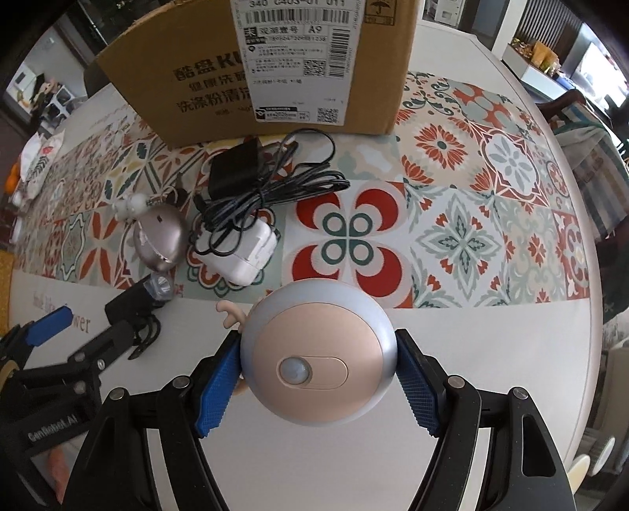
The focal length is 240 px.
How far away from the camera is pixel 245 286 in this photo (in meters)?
0.169

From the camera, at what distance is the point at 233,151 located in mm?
164

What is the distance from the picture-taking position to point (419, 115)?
0.194 metres

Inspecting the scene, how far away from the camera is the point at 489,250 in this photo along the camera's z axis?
6.32 inches

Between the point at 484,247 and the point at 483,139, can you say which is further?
the point at 483,139

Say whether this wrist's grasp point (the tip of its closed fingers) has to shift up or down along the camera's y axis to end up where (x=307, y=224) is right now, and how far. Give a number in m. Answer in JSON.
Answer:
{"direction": "up", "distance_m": 0.071}

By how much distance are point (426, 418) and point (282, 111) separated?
213mm

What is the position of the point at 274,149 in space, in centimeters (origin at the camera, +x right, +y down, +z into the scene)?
(-3.9, -10.7, 19.4)

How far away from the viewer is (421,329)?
15.3cm

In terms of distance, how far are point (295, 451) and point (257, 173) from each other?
0.197m

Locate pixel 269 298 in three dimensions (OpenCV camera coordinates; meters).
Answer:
(-0.020, 0.011, 0.098)

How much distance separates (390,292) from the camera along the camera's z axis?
0.527 ft

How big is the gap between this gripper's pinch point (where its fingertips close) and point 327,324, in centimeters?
4.4

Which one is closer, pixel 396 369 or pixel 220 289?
pixel 396 369

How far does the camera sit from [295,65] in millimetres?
116

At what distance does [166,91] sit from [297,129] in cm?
12.1

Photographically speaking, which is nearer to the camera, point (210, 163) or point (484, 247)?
point (484, 247)

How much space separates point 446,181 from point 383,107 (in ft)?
0.264

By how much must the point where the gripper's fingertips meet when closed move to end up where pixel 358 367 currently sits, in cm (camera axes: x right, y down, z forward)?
(1.4, 0.1, -4.2)

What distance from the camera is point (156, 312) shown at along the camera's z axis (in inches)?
6.69

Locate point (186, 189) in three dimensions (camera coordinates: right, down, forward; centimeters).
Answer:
(-12.3, -7.6, 19.4)

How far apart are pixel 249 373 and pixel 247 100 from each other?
186 millimetres

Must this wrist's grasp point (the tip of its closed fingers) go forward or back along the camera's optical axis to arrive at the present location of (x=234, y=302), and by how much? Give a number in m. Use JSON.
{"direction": "forward", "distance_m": 0.038}

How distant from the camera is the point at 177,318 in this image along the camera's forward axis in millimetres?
168

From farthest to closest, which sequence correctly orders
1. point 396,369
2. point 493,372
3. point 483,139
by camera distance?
point 483,139, point 493,372, point 396,369

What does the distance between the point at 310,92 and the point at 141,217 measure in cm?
16.7

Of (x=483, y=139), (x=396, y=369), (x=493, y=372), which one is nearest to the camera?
(x=396, y=369)
